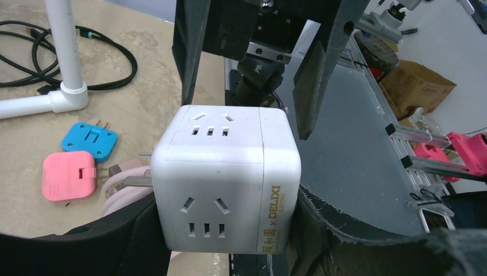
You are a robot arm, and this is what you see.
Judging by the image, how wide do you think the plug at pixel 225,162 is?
about 55 millimetres

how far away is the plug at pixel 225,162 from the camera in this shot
about 90 millimetres

